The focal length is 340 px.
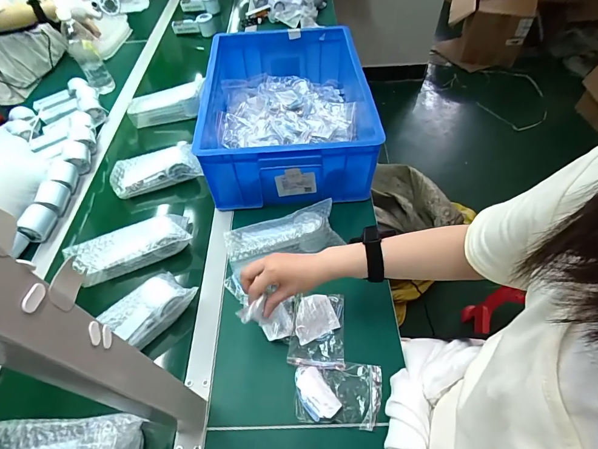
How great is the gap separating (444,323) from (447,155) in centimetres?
91.0

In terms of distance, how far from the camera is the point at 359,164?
642 millimetres

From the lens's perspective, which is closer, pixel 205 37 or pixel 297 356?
pixel 297 356

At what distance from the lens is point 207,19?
1.152 m

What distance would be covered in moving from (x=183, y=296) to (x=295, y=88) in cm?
57.0

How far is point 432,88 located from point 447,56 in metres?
0.351

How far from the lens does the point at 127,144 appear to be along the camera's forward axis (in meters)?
1.138

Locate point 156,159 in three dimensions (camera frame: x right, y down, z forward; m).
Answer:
(-0.321, -0.145, 0.762)

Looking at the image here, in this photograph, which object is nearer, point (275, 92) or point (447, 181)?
point (275, 92)

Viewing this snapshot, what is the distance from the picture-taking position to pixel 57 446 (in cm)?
41.9

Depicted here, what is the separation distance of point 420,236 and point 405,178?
1.004 meters

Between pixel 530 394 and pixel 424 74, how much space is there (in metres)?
2.408

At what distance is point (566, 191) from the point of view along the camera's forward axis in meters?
0.230

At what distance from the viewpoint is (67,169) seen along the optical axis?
75.1 centimetres

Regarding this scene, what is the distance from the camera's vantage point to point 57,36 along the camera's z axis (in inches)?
42.13

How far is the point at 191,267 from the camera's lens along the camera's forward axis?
0.700 m

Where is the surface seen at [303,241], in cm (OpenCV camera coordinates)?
(0.8, 3.1, 60.7)

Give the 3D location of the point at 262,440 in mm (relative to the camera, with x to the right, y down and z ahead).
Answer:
(-51, 299, 469)

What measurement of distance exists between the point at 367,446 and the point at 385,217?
85.4 centimetres

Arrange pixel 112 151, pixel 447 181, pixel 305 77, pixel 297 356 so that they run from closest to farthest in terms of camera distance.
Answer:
pixel 297 356 < pixel 305 77 < pixel 112 151 < pixel 447 181

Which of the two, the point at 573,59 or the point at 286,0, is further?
the point at 573,59

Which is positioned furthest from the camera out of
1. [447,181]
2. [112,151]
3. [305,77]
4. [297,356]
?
[447,181]

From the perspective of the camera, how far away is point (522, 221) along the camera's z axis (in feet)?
0.872
